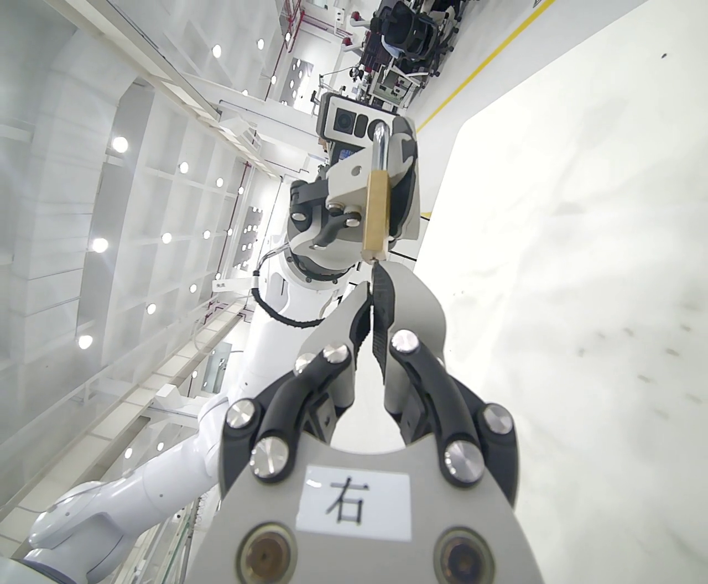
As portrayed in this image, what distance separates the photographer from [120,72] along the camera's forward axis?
2.593 metres

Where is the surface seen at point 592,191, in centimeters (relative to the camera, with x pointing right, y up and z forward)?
(21.8, 7.8, 23.4)

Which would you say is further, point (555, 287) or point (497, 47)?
point (497, 47)

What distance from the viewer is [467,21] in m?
2.738

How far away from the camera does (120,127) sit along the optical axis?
9.426ft

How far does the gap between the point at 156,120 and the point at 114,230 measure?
158.1 centimetres

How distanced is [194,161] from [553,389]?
5.503 meters

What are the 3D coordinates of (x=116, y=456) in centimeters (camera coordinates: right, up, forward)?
(-346.0, -261.5, 342.7)

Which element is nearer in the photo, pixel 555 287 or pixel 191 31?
pixel 555 287

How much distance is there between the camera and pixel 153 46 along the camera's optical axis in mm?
2515

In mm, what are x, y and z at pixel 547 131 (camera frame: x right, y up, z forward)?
(231, 174, 307)

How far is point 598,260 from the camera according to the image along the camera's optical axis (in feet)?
0.698

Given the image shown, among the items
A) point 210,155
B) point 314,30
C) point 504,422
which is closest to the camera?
point 504,422

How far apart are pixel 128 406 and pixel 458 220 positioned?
5347 millimetres

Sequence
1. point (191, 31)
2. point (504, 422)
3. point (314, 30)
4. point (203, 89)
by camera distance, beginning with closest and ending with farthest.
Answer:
point (504, 422)
point (191, 31)
point (203, 89)
point (314, 30)

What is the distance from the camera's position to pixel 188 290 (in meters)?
5.319

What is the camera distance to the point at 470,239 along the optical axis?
417 millimetres

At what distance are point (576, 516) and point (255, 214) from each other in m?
6.815

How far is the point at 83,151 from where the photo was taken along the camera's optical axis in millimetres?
2514

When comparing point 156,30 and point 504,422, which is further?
point 156,30

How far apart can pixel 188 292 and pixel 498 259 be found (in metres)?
6.183

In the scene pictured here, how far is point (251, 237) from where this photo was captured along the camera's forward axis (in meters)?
6.305

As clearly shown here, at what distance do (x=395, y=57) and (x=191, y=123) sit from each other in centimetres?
322.0
